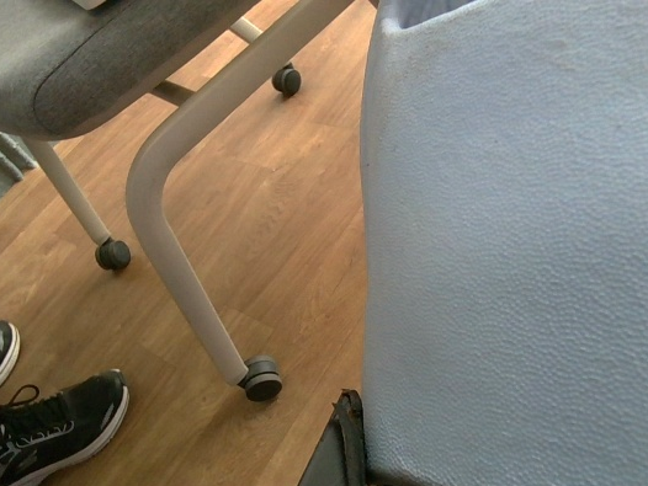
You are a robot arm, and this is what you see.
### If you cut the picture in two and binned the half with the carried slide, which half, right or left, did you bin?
Right.

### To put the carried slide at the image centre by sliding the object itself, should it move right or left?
Left.

